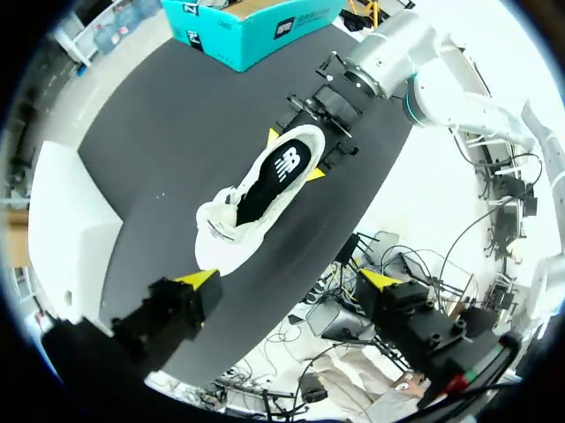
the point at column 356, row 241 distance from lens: 109 cm
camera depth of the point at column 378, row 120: 39 cm
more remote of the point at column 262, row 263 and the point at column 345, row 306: the point at column 345, row 306
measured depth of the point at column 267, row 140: 34 cm
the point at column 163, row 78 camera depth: 28 cm
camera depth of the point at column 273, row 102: 34 cm
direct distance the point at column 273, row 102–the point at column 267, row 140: 9 cm
